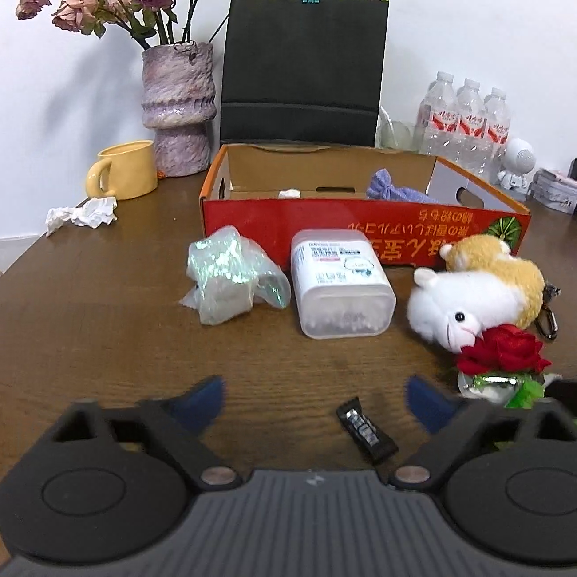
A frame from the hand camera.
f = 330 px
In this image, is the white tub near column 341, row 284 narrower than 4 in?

Yes.

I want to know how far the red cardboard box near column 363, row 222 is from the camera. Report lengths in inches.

10.5

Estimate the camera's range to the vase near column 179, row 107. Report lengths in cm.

43.6

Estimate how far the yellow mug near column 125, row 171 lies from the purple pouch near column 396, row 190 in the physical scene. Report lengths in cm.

38.2

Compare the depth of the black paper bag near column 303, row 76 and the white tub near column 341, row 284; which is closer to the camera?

white tub

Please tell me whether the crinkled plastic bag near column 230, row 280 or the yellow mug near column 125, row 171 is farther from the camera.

yellow mug

